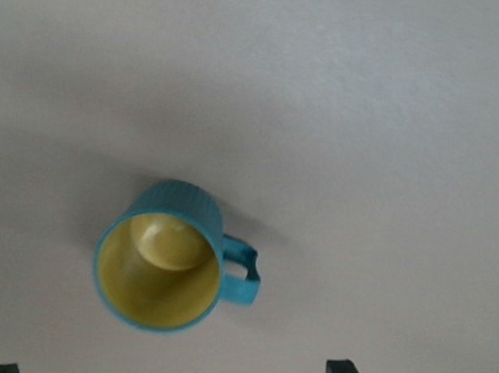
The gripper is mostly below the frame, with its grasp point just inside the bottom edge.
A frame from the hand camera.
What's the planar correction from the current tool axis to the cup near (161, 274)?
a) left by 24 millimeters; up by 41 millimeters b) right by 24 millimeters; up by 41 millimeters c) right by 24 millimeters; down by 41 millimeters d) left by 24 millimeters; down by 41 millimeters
d) left by 24 millimeters; down by 41 millimeters
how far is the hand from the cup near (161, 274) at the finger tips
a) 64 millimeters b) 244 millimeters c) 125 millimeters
b) 244 millimeters
